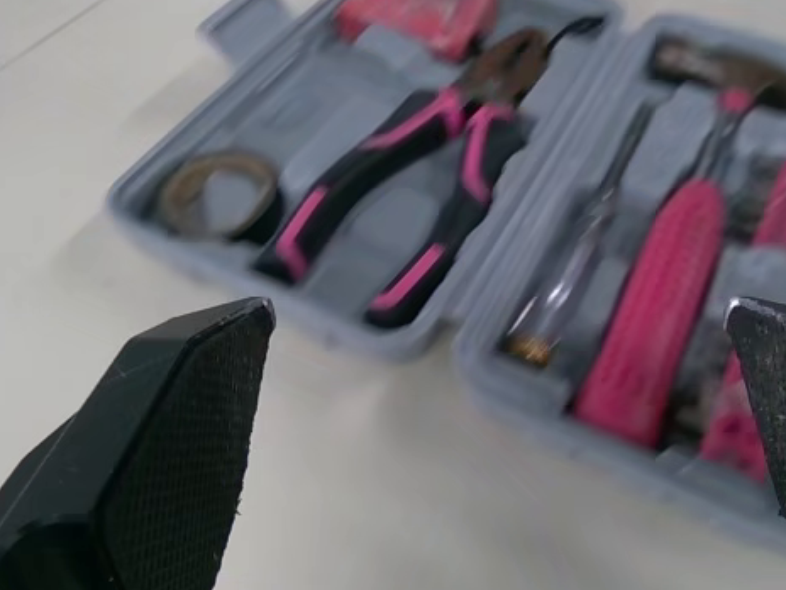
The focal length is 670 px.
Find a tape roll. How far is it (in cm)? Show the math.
Position in the image: (222, 194)
Edges: (160, 193), (282, 200)
Size in pixels = √((282 − 160)² + (200 − 193)²) = 122 px
True size ≈ 4.3 cm
Distance from the camera = focal length × true size ÷ size in pixels = 670 × 4.3 ÷ 122 = 23.6 cm
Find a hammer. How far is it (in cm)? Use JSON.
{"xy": [620, 400], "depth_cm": 18.3}
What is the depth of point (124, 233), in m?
0.216
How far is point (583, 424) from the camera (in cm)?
18.3
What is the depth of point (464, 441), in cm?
19.2
